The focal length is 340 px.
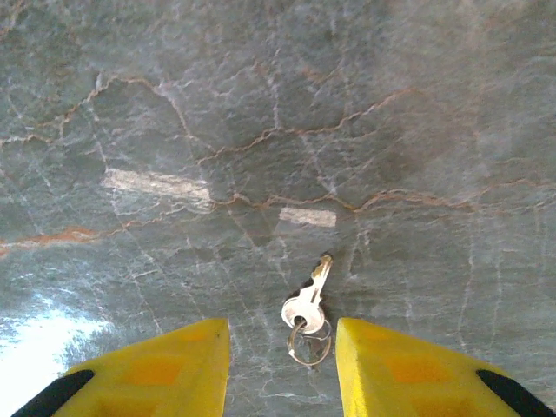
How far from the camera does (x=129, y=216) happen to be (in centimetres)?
10.1

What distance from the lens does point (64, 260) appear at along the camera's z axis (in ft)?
0.369

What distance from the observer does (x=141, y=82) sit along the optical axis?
0.082 m

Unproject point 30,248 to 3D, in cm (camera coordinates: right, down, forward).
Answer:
(-8.3, 1.4, 11.2)

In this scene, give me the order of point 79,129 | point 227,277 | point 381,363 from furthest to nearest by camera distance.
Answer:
1. point 227,277
2. point 79,129
3. point 381,363

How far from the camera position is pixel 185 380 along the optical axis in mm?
64

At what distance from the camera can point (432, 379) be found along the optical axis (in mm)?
64

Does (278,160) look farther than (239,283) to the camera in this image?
No

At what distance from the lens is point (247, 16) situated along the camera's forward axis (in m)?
0.073

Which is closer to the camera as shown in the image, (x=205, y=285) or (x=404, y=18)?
(x=404, y=18)

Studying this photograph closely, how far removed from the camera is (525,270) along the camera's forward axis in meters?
0.097

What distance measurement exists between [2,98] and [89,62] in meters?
0.028

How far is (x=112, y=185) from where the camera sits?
0.096 meters

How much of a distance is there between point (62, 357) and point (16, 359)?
0.022m

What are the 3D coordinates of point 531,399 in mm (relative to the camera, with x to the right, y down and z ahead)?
(43, 33, 57)

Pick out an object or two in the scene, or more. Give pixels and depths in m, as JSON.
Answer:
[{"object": "tiny pale metal key", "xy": [307, 301], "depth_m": 0.109}, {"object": "grey marbled worktop", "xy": [174, 104], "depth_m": 0.084}]

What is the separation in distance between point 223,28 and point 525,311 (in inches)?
4.65

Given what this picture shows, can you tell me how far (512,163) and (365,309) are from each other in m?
0.060
